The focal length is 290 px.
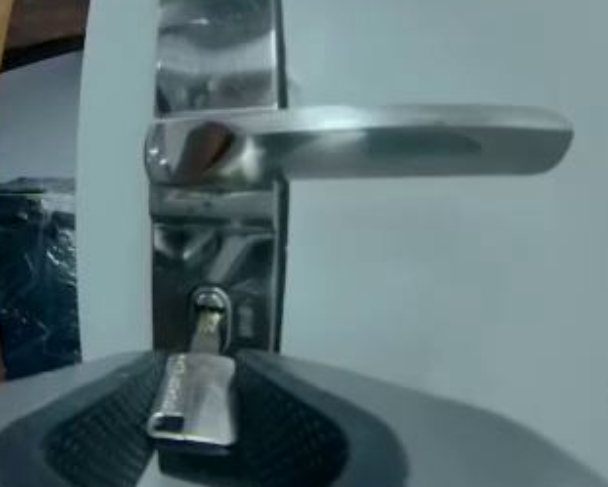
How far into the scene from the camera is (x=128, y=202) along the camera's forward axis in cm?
13.7

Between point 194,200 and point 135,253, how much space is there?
0.049 meters

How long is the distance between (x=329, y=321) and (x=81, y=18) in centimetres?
93.1

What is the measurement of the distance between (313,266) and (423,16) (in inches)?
5.37

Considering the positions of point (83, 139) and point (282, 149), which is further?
point (83, 139)

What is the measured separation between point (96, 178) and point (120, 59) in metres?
0.073

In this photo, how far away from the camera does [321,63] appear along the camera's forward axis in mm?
130

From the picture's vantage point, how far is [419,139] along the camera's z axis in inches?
2.91

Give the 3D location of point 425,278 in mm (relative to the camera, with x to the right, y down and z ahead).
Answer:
(58, 17, 146)

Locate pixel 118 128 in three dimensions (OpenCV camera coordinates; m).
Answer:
(-0.099, -0.063, 0.131)

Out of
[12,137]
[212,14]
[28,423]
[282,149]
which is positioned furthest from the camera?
[12,137]

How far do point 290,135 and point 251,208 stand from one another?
5.9cm

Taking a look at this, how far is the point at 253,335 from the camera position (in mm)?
140

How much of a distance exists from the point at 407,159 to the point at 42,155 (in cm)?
240.9

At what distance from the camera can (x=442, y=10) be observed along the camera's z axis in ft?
0.421

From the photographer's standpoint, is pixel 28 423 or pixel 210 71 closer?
pixel 28 423

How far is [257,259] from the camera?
135 millimetres

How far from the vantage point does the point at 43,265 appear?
1.906 feet

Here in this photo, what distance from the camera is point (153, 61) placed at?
0.126 metres

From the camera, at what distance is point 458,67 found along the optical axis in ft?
0.436

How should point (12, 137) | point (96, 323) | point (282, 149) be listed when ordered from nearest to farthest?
1. point (282, 149)
2. point (96, 323)
3. point (12, 137)

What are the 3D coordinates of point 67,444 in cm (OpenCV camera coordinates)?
(-4.7, 4.8, 4.6)
